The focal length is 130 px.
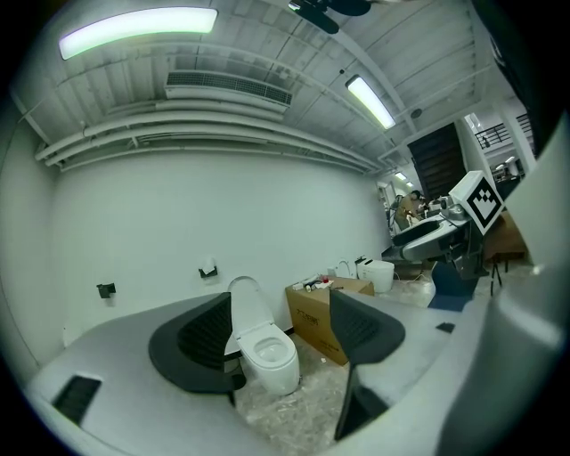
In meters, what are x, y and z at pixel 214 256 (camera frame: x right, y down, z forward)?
(-0.736, 0.297, 1.312)

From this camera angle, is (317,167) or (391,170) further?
(391,170)

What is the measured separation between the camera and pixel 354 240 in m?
2.52

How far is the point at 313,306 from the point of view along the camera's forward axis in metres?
1.15

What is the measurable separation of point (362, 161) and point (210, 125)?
3.06 metres

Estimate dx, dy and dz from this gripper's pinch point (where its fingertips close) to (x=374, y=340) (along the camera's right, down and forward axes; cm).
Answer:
(3.5, 0.0, -6.4)

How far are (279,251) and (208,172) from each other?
4.268 ft

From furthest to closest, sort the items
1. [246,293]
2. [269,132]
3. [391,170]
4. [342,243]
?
[391,170]
[342,243]
[269,132]
[246,293]

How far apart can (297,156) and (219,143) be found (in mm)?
1194

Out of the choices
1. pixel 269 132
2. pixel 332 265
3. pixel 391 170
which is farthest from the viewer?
pixel 391 170

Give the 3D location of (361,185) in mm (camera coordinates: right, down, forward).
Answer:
(1995, -1120, 3132)

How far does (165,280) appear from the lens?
103.0cm

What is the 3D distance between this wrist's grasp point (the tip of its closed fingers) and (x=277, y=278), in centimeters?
160.1

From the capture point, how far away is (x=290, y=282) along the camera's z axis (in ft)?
5.53

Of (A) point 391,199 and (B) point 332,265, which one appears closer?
(B) point 332,265

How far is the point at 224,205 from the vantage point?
1.45m

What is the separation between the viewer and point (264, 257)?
5.174 ft

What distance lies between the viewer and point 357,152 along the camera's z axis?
242.7cm

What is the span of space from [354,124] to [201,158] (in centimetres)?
251.3

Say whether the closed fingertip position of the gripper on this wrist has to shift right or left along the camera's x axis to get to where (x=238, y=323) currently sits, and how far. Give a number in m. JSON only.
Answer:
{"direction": "left", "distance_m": 0.433}

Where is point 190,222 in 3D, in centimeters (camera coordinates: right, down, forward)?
(-98.4, -6.9, 124.7)

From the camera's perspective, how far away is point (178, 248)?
1151 mm

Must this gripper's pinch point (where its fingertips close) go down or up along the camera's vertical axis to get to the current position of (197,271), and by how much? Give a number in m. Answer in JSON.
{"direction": "down", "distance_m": 0.380}

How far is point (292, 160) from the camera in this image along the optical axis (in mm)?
2085

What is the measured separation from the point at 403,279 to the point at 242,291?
300.0 cm

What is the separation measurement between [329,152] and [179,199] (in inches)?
91.98

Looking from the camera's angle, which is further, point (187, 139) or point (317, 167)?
point (317, 167)
